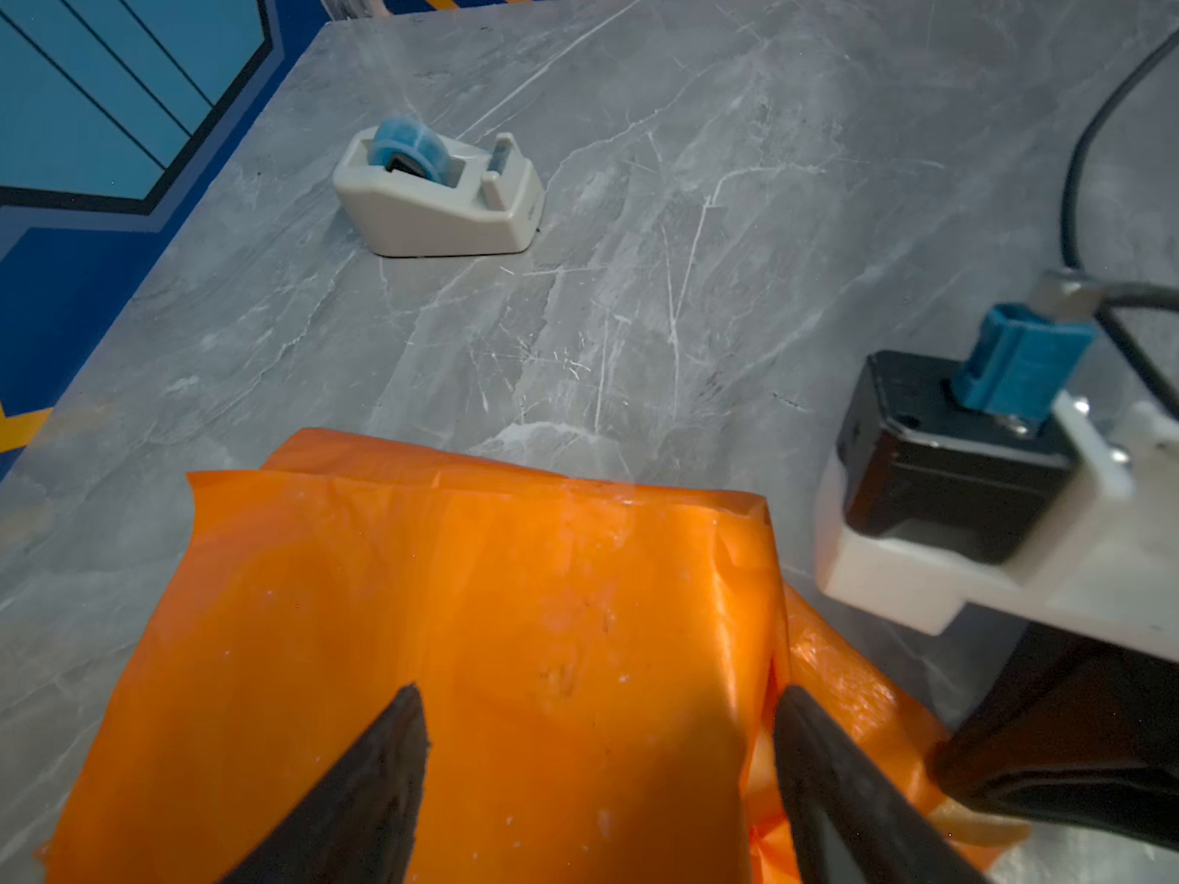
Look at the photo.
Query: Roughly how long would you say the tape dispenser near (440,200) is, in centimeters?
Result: 12.2 cm
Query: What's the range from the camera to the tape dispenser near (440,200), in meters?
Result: 0.288 m
